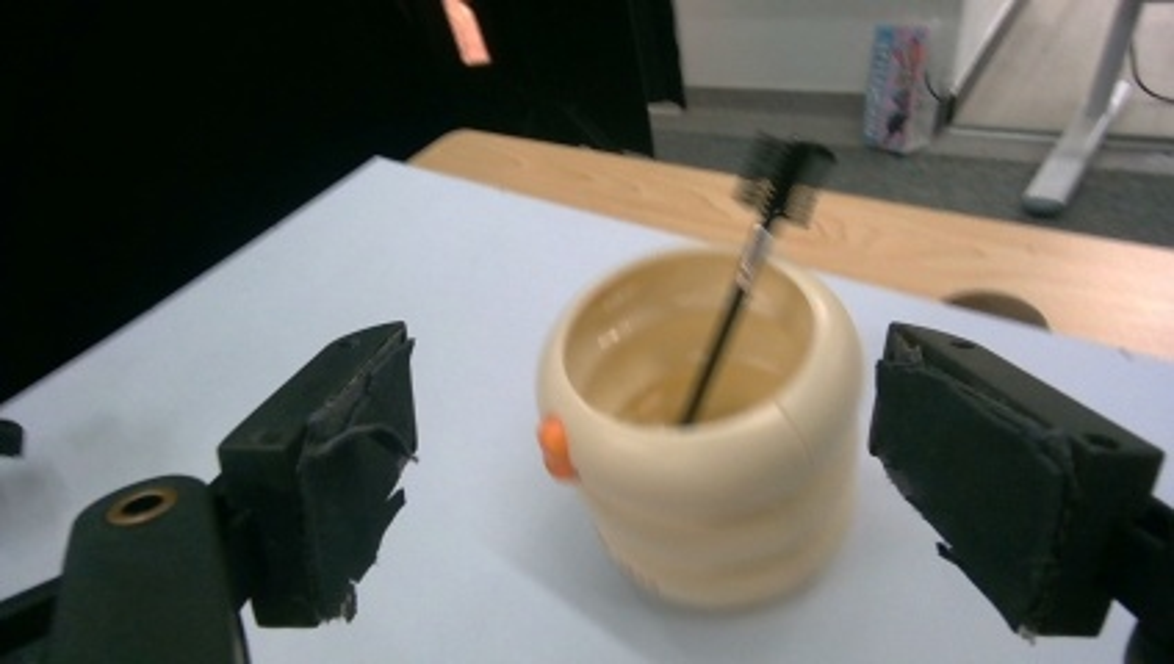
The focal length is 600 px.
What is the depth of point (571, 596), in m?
0.237
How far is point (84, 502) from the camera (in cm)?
35.8
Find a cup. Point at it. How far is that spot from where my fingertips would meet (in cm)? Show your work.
Where the fingertips would meet: at (633, 366), depth ≈ 11.2 cm
Cup: at (718, 496), depth ≈ 16.3 cm
Forward = object depth − fingertip depth = 16.3 − 11.2 = 5.1 cm
Right of the fingertips ≈ 2.7 cm
Down from the fingertips ≈ 3.8 cm
Distance = √(forward² + right² + down²) = √(5.1² + 2.7² + 3.8²) = 6.9 cm
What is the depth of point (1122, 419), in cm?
22.8
